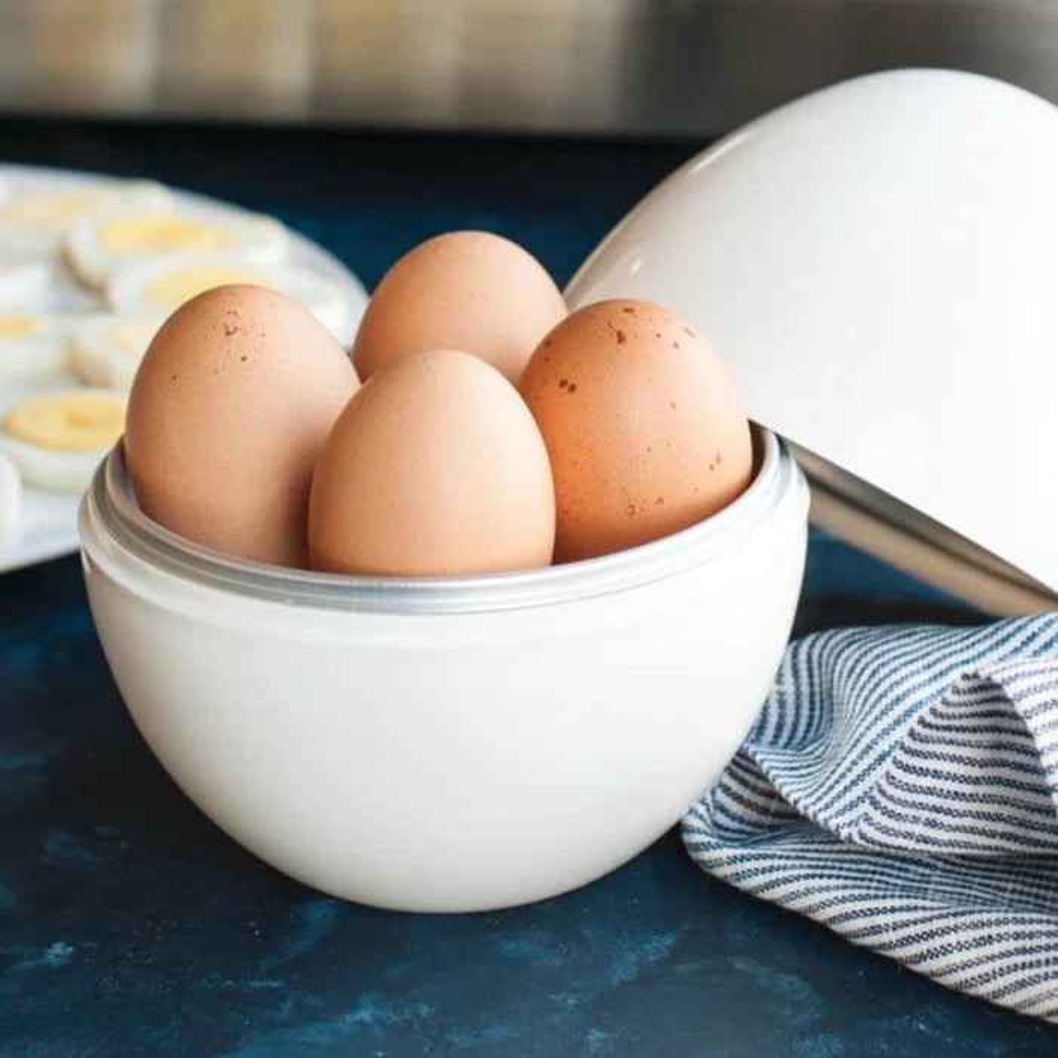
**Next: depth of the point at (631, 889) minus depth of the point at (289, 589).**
roughly 75 millimetres

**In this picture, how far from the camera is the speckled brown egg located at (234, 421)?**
roughly 495 millimetres

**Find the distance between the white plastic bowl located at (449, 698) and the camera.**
roughly 474 millimetres

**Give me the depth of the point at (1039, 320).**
roughly 570 millimetres

